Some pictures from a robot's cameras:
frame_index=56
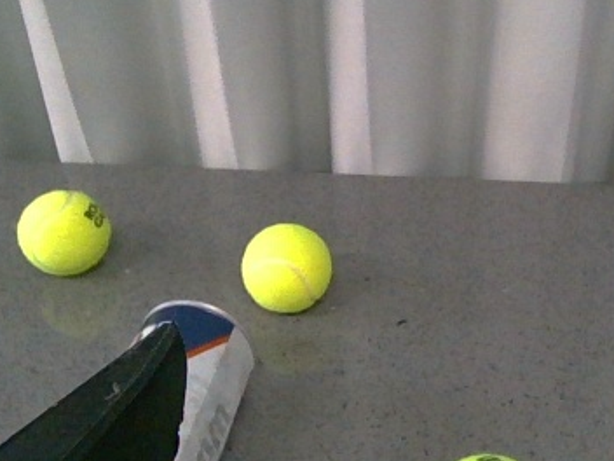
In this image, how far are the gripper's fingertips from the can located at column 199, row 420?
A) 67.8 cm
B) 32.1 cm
B) 32.1 cm
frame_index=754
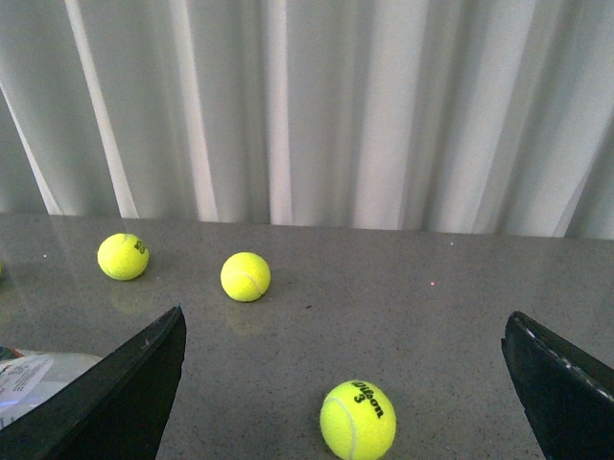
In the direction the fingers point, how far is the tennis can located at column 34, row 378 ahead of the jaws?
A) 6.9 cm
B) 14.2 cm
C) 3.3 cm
B) 14.2 cm
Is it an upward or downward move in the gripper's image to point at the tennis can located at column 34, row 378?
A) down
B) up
A) down
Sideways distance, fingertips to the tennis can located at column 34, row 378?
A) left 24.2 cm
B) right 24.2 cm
A) left 24.2 cm
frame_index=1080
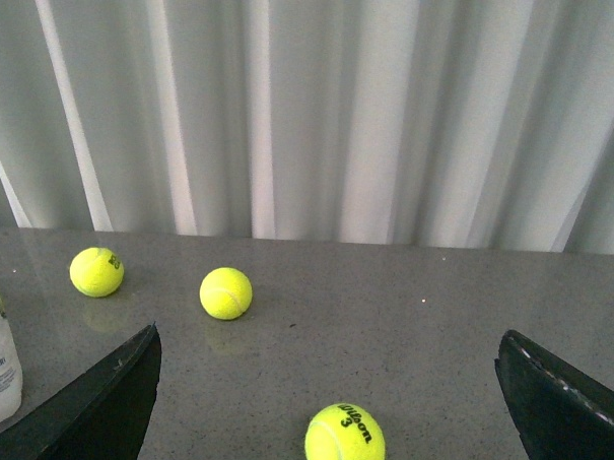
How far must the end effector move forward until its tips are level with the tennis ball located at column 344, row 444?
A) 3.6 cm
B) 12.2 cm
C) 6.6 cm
B) 12.2 cm
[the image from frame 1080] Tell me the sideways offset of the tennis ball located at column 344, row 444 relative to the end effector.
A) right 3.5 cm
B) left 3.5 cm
A) right 3.5 cm
